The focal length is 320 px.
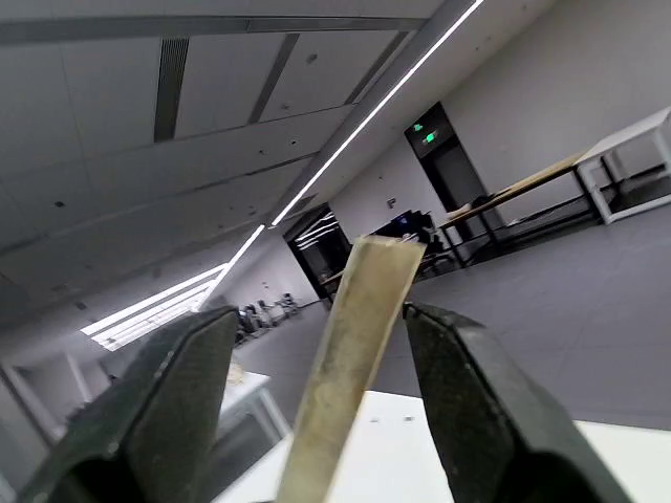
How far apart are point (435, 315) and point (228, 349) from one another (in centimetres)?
6.0

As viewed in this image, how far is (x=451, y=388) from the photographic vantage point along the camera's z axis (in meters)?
0.069

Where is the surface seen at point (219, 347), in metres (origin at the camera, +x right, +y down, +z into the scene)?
(-0.030, 0.020, 0.086)

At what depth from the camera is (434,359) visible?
3.12 inches

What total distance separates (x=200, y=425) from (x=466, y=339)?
0.062 meters

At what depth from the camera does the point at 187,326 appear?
0.074m

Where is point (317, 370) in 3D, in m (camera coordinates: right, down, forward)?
(-0.006, 0.035, 0.114)

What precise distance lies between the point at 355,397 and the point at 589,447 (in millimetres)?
70

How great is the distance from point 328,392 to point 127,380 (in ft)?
0.221

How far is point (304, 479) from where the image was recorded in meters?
0.117

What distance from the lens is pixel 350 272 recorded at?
0.107m

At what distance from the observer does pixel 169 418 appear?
0.061 meters

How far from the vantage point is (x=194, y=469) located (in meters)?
0.070

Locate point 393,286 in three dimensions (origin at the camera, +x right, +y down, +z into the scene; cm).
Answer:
(2.0, 0.4, 10.3)

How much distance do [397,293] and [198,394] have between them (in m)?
0.064

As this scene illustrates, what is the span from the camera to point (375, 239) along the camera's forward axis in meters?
0.107

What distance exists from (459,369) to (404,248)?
4.8 cm

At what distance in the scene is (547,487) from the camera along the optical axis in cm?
5.1
